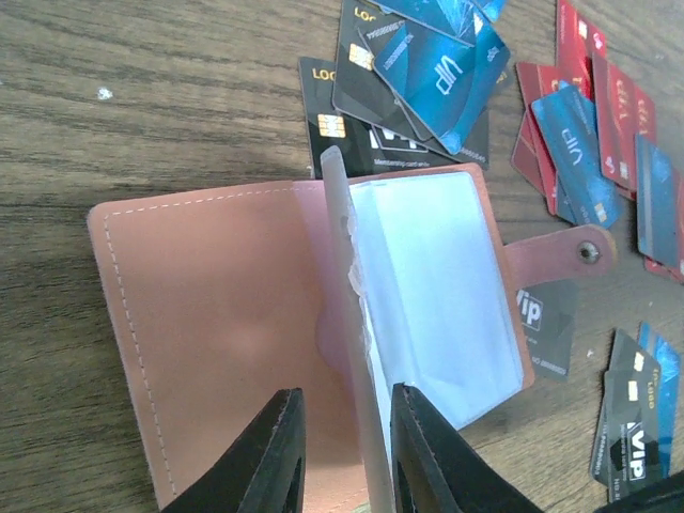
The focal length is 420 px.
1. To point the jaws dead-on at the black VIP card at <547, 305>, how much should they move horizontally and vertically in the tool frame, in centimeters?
right by 10.2 cm and down by 3.8 cm
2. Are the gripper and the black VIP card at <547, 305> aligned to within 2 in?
nope
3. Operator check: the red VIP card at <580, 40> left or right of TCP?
right
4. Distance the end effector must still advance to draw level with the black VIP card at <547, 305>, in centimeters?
11.1 cm
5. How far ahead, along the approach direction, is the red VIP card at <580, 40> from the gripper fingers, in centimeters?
23.0 cm
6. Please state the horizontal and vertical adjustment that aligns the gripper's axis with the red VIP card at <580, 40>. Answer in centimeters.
right by 15.0 cm and up by 8.8 cm
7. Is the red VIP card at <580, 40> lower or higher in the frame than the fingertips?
higher
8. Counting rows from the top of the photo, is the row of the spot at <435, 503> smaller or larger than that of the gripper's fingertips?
larger
